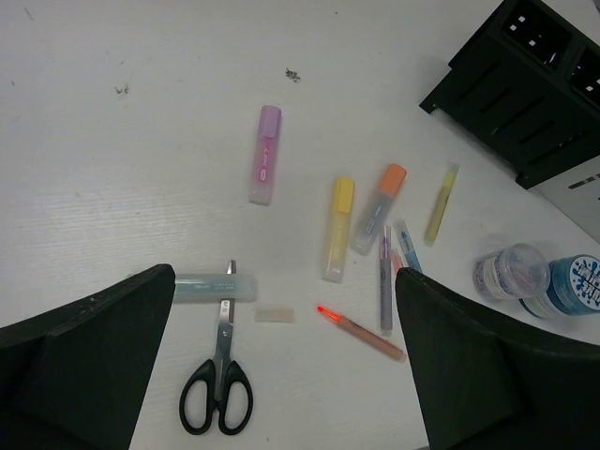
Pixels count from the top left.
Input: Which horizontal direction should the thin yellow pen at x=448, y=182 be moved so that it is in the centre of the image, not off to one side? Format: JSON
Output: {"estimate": "left"}
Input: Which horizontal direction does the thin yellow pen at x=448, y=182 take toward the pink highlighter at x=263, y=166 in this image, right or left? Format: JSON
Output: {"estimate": "left"}
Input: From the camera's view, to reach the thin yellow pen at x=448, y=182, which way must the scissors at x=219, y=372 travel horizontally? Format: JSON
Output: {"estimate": "right"}
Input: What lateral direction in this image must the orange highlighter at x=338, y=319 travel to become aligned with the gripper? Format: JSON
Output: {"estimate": "left"}
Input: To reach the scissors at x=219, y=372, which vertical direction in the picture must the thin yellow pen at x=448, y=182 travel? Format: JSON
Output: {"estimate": "down"}
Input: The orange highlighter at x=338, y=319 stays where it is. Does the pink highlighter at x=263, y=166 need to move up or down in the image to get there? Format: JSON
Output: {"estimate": "down"}
